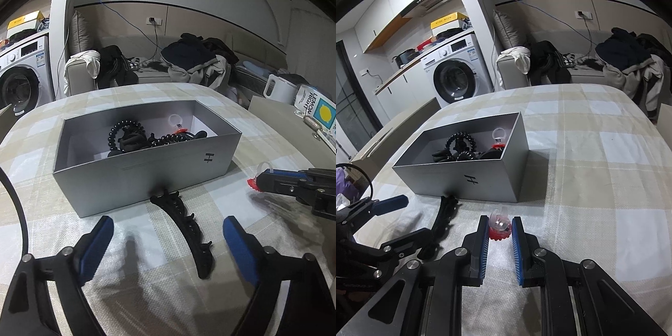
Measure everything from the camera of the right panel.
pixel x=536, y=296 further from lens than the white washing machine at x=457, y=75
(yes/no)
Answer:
No.
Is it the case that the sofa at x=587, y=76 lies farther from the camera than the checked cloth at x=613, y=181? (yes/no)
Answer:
Yes.
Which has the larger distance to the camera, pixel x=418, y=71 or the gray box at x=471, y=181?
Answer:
pixel x=418, y=71
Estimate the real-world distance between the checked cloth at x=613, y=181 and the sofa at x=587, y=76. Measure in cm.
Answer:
100.6
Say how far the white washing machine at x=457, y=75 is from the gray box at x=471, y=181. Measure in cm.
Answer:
148.4
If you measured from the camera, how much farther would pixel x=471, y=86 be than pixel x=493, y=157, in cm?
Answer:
105.7
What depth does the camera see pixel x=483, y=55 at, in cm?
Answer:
110.1
